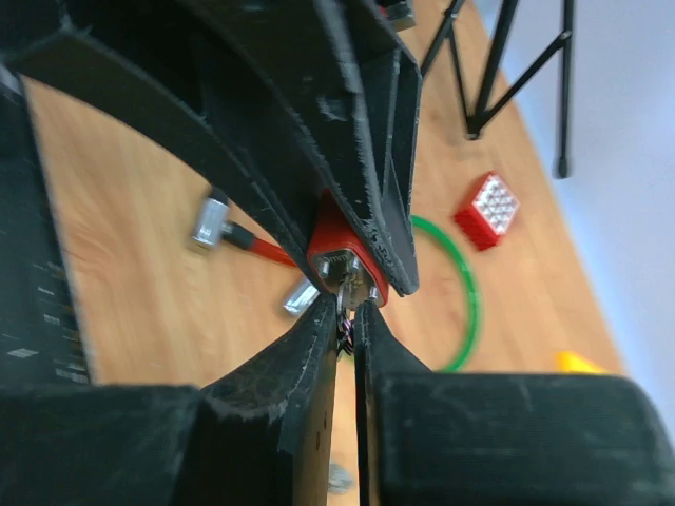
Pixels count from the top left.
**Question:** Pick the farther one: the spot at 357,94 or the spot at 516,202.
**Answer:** spot at 516,202

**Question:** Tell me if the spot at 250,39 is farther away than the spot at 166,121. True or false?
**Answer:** False.

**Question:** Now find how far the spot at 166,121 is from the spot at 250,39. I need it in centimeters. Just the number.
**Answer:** 3.5

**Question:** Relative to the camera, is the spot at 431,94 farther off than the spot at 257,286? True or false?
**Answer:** True.

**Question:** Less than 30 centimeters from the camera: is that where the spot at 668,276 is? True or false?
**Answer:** False.

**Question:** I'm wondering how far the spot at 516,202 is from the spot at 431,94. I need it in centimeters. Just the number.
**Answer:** 19.5

